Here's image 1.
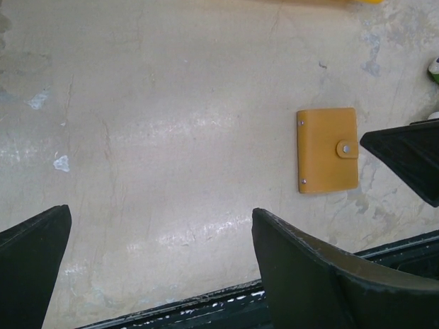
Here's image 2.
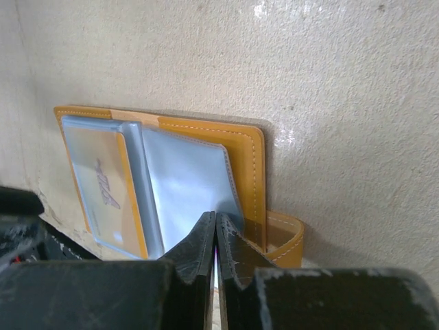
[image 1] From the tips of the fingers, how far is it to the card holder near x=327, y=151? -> About 30.6 cm.
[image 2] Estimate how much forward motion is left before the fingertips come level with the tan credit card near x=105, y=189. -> 3.9 cm in the pointing direction.
